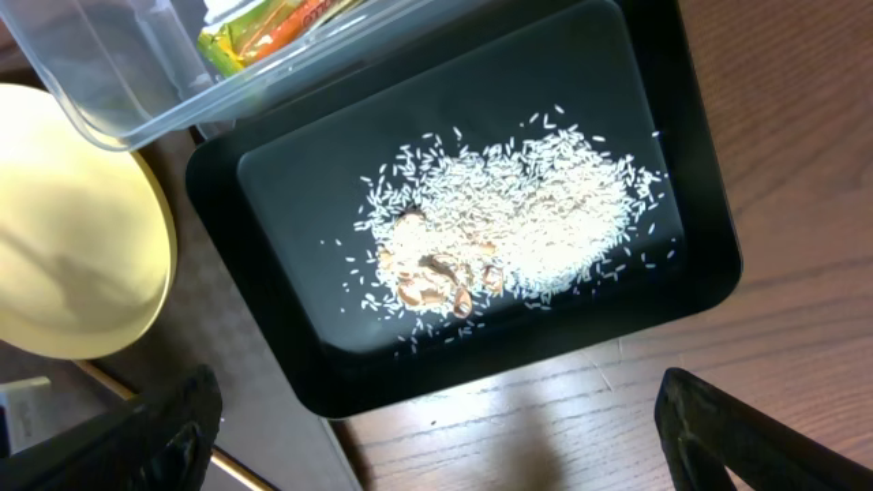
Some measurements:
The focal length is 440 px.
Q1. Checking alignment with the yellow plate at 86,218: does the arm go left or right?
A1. Left.

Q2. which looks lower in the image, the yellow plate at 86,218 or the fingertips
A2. The fingertips.

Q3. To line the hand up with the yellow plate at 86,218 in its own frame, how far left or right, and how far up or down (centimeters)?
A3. Left 24.0 centimeters, down 3.9 centimeters.

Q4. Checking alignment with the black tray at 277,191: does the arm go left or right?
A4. Left.

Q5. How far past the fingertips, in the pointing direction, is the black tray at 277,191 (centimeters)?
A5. Around 20.0 centimeters.

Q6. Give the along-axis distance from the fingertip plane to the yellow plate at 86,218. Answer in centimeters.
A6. Around 20.8 centimeters.

